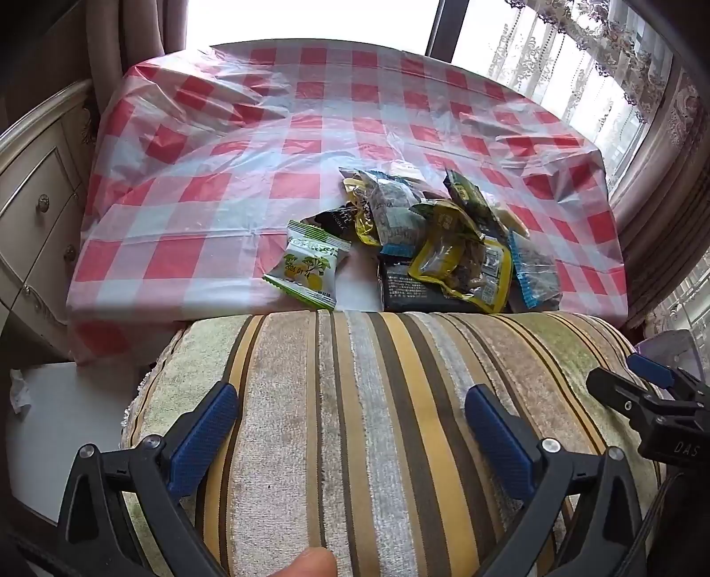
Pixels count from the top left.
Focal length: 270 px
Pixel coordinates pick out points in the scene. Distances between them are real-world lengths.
How far is the point at (249, 480) to the point at (302, 426)?
3.1 cm
How much distance separates the camera from the point at (481, 121)?
45.3 cm
From the camera, how far is the point at (515, 315)?
17.7 cm
Depth of the point at (566, 365) from the viewer?
12.6 cm
How far does the camera sit from the point at (179, 300)?
19.5 cm
Let me know the depth of the point at (151, 326).
19.7 cm
The point at (249, 480) is how far from the camera?
8.0 cm
Give the 3D distance separating the point at (481, 121) and the point at (566, 365).
57.7 cm
